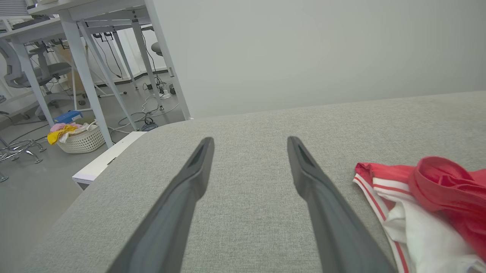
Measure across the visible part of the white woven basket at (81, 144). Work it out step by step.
Actual size ≈ 13.0 cm
Opposite edges: (78, 134), (84, 153)
Size in the image = √((84 - 78)² + (153 - 134)²) = 20 px
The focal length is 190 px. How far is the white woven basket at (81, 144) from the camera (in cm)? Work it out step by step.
Depth = focal length × actual size / size in the image = 190 × 13.0 / 20 = 123.5 cm
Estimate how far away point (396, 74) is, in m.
0.61
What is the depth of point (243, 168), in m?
0.29
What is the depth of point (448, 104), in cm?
37.1
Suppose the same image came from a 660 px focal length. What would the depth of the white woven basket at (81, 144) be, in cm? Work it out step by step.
Depth = focal length × actual size / size in the image = 660 × 13.0 / 20 = 429.0 cm
